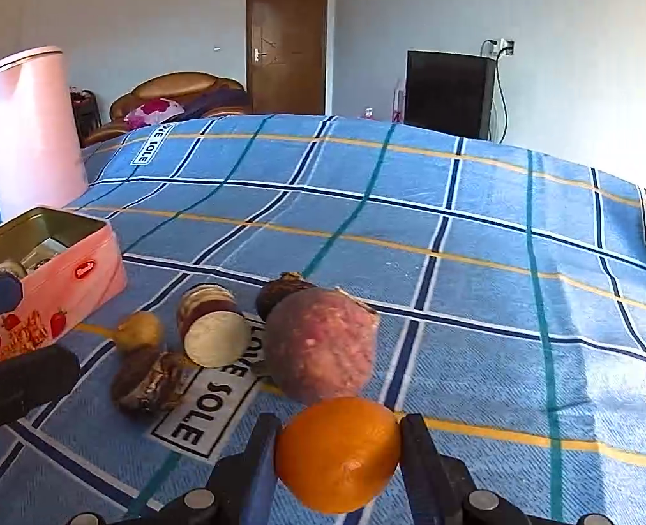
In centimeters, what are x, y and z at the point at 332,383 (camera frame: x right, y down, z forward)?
(0.3, 4.6, 14.5)

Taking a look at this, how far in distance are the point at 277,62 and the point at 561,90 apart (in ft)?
11.489

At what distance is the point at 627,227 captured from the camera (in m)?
0.311

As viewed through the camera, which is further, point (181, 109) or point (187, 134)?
point (181, 109)

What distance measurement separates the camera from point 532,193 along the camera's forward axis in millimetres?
347

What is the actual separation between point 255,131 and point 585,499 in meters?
0.467

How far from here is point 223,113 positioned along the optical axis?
3.162 m

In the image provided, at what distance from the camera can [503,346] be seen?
0.636 feet

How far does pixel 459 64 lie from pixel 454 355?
5.495 ft

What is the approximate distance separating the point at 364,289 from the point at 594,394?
0.151 m

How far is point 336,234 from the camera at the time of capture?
0.312 meters

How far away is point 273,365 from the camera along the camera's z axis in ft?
0.504

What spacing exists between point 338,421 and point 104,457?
111mm

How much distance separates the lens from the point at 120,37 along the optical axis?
328.7cm

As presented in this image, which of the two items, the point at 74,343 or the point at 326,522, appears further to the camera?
the point at 74,343

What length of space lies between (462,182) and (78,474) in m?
0.379

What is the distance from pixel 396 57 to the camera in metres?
2.506

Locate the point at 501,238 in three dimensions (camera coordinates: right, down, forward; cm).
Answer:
(15.2, -2.5, 31.3)

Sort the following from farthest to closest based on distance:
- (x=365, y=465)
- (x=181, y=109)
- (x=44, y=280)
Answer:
(x=181, y=109), (x=44, y=280), (x=365, y=465)

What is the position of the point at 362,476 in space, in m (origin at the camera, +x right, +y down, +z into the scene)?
(0.010, 0.055, 0.091)

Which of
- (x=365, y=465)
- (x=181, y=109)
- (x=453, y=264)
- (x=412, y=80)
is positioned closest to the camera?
(x=365, y=465)

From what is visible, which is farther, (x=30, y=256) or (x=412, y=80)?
(x=412, y=80)

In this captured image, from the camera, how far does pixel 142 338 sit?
0.182 m
